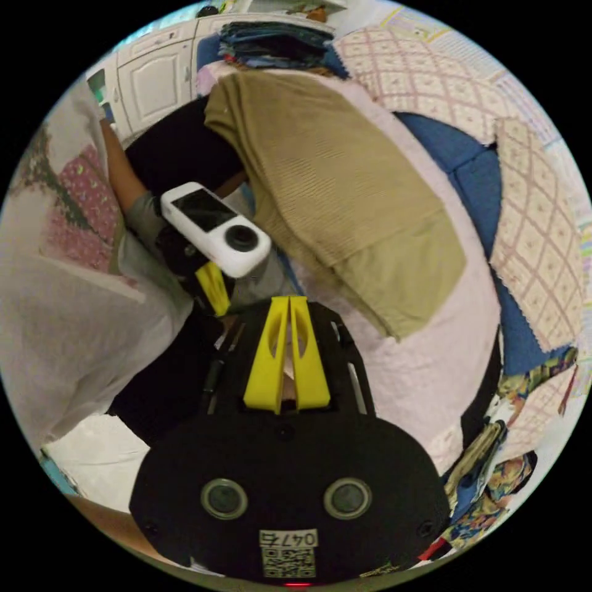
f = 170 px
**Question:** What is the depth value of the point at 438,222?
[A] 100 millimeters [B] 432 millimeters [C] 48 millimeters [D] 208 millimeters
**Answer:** [D] 208 millimeters

